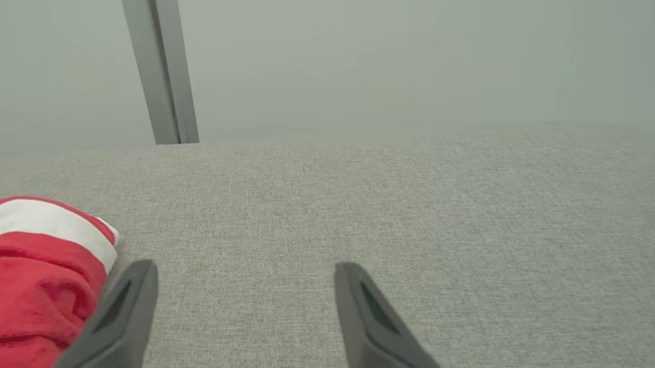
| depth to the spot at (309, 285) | 0.244 metres |
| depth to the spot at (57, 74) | 0.651 metres |
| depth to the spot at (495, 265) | 0.266 metres |
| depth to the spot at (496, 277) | 0.258 metres |
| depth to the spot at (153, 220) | 0.293 metres |
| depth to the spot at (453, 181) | 0.349 metres |
